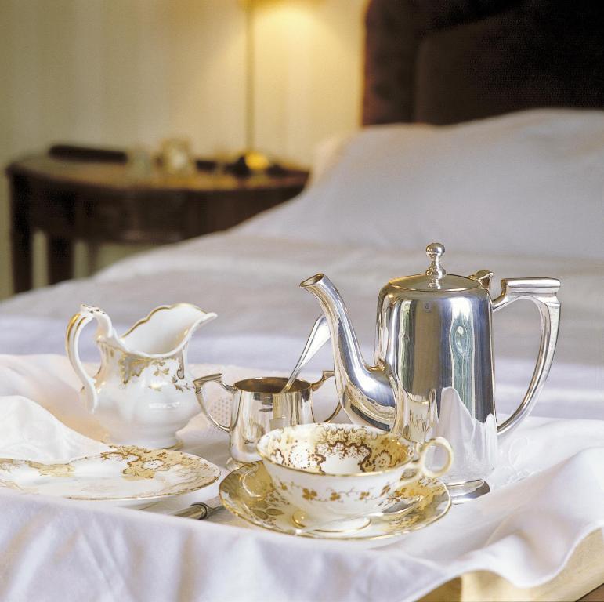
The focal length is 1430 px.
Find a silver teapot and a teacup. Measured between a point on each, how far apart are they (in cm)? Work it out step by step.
Silver teapot: at (436, 360), depth: about 96.5 cm
Teacup: at (344, 468), depth: about 93.0 cm
Offset in the image plane: about 9.4 cm
Depth offset = 96.5 - 93.0 = 3.5 cm
Total distance = sqrt(offset in the image plane^2 + depth offset^2) = sqrt(9.4^2 + 3.5^2) = 10.0 cm
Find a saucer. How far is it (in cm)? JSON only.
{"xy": [289, 518], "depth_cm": 90.6}
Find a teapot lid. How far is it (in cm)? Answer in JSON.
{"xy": [435, 276], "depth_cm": 98.1}
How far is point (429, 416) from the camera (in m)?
0.97
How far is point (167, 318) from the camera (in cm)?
113.4
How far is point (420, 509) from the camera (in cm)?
91.4
